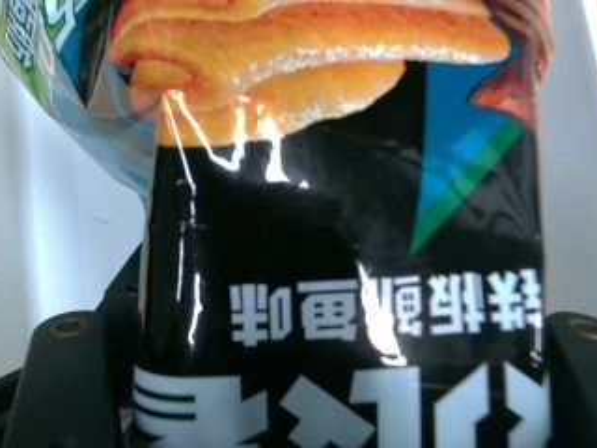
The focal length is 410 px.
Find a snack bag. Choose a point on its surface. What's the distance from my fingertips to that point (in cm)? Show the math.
Where the fingertips would meet: pixel (296, 254), depth: about 11.2 cm
Snack bag: pixel (340, 322), depth: about 6.0 cm
Ahead = object depth - fingertip depth = 6.0 - 11.2 = -5.2 cm
Right of the fingertips: about 0.2 cm
Down from the fingertips: about 0.6 cm
Straight-line distance = sqrt(ahead^2 + right^2 + down^2) = sqrt((-5.2)^2 + 0.2^2 + 0.6^2) = 5.2 cm
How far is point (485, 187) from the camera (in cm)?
6.0
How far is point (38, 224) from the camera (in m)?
0.155
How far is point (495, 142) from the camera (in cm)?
6.0
